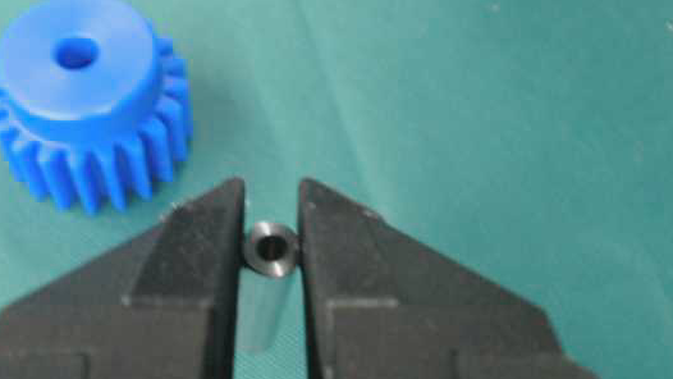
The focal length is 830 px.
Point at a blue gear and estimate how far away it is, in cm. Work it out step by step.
Position in the image: (86, 106)
Endpoints: (46, 0), (129, 193)
Size in the image = √((129 - 46)² + (193 - 0)²) = 210 px
Actual size ≈ 6.7 cm
Depth = focal length × actual size / size in the image = 830 × 6.7 / 210 = 26.5 cm
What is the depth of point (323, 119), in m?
0.294
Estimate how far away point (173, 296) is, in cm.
9.8
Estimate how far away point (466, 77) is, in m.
0.304
